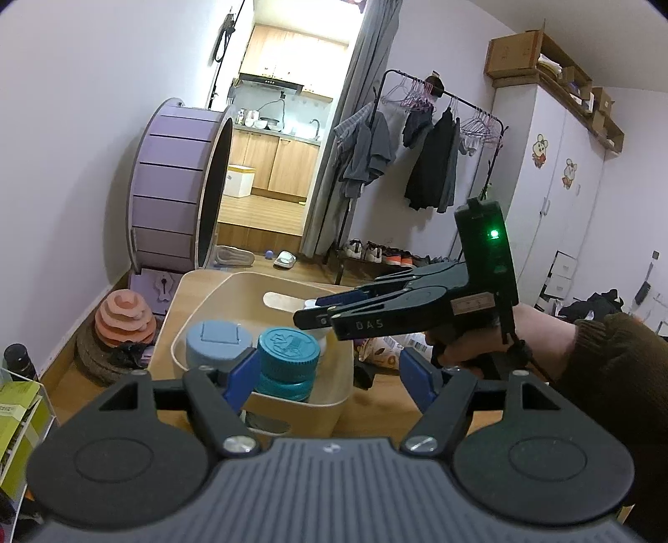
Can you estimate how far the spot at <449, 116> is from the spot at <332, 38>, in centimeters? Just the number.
244.3

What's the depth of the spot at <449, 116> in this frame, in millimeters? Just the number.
1654

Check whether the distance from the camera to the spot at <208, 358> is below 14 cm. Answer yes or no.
No.

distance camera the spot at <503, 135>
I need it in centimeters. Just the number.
193.2

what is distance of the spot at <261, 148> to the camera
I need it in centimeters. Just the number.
326.4

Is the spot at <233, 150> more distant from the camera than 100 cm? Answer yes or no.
Yes.

